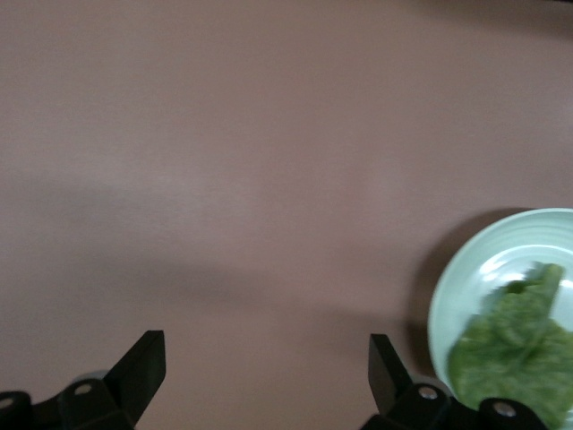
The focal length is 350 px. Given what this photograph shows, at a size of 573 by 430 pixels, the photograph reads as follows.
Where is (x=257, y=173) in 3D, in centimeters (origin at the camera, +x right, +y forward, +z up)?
(-2.9, 32.0, 4.2)

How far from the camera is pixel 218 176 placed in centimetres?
32.2

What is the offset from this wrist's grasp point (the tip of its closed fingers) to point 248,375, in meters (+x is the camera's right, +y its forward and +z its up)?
(-0.026, 0.146, -0.079)

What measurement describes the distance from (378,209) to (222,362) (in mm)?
197

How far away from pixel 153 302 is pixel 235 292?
77mm

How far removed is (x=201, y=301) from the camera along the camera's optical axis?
0.32 m

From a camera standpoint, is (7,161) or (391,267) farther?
(7,161)

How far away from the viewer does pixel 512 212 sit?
305mm

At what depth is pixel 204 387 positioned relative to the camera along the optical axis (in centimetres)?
31.3

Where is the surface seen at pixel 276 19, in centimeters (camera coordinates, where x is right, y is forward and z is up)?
(-1.2, 32.8, 19.0)

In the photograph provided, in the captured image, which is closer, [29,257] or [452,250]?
[452,250]

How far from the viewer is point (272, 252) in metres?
0.32

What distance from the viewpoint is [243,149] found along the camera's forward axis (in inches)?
12.69

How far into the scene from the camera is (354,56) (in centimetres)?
32.1

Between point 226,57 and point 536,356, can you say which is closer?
point 536,356

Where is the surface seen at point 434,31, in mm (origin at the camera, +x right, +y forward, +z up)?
(134, 318, 173)

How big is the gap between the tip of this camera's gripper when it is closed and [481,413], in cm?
9.4

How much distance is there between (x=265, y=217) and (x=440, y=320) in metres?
0.18

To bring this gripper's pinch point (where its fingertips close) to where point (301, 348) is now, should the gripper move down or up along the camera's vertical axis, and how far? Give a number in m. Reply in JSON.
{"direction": "down", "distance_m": 0.054}

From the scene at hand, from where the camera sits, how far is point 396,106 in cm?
31.6

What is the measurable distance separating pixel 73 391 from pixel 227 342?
219mm

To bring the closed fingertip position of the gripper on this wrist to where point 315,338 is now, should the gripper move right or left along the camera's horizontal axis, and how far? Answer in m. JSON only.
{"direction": "right", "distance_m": 0.034}

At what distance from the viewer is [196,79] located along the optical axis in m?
0.33

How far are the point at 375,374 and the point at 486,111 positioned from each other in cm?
27.6
